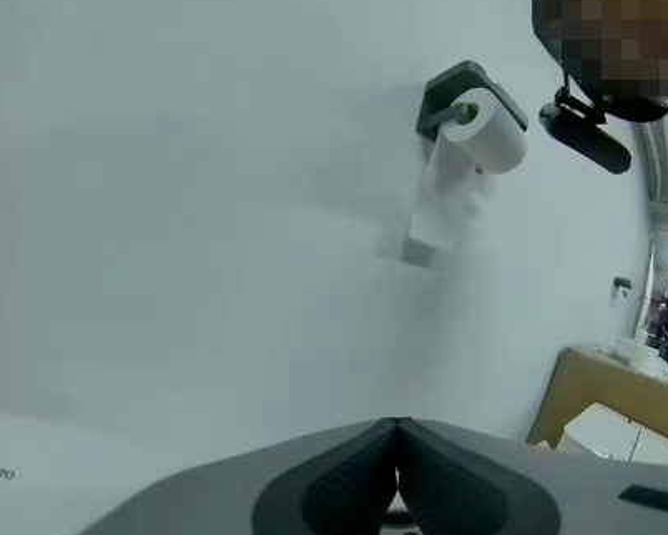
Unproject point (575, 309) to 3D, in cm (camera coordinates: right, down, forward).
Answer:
(93.0, 14.8, 68.6)

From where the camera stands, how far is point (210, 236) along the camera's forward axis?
11.27 inches

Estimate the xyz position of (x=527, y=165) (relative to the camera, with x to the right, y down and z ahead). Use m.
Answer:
(0.445, -0.262, 0.471)

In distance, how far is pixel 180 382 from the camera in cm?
28.4

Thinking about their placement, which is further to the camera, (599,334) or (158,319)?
(599,334)

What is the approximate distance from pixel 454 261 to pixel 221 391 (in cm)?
41.8

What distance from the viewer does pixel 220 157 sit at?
28.0cm

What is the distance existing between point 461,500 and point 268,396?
321mm

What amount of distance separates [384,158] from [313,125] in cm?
10.9

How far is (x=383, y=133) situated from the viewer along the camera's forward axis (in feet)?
1.125

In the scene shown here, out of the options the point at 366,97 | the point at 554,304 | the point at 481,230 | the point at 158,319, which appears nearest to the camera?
the point at 158,319

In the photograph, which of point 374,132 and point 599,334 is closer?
point 374,132

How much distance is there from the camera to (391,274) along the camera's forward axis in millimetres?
372

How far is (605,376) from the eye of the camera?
49.1 cm

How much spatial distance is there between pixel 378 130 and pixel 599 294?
135.5 cm

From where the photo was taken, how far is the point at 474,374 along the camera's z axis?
47.6cm

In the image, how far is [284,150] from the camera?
30.3 cm

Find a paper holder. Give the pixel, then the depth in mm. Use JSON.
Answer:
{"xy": [447, 87], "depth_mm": 320}
